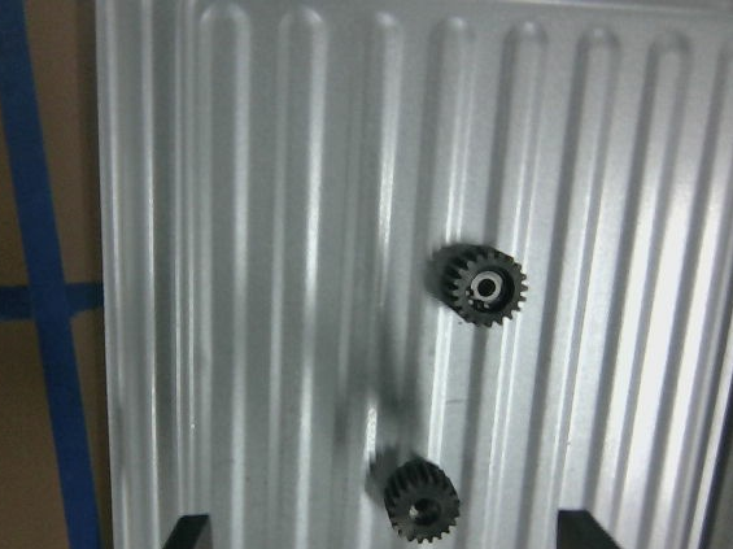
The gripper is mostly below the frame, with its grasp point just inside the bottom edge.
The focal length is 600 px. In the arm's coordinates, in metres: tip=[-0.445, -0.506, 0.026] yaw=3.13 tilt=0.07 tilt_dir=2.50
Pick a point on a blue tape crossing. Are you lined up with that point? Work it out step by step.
Blue tape crossing: at (75, 460)
Where the gripper would land: (367, 476)
Offset right in the image ≈ -0.091 m
Offset up in the image ≈ 0.009 m
Image right, in the arm's axes = (cos(yaw), sin(yaw)) = (cos(3.13), sin(3.13)) = (-1.000, 0.012)
Image up, in the arm's axes = (-sin(yaw), cos(yaw)) = (-0.012, -1.000)
Move = offset right × image right + offset up × image up = -0.091 × (-1.000, 0.012) + 0.009 × (-0.012, -1.000) = (0.091, -0.010) m
Target = tip + move = (-0.445, -0.506) + (0.091, -0.010) = (-0.354, -0.516) m
Length of the move = √(0.091² + (-0.010)²) = 0.092 m
Lined up (within 0.02 m)? 0.092 ≥ 0.02, so no
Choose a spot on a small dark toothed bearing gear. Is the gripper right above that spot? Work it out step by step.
Small dark toothed bearing gear: at (420, 496)
Where the gripper would land: (367, 476)
Offset right in the image ≈ 0.014 m
Offset up in the image ≈ -0.002 m
Image right, in the arm's axes = (cos(yaw), sin(yaw)) = (cos(3.13), sin(3.13)) = (-1.000, 0.012)
Image up, in the arm's axes = (-sin(yaw), cos(yaw)) = (-0.012, -1.000)
Move = offset right × image right + offset up × image up = 0.014 × (-1.000, 0.012) + (-0.002) × (-0.012, -1.000) = (-0.014, 0.002) m
Target = tip + move = (-0.445, -0.506) + (-0.014, 0.002) = (-0.459, -0.504) m
Length of the move = √((-0.014)² + 0.002²) = 0.014 m
Lined up (within 0.02 m)? 0.014 < 0.02, so yes
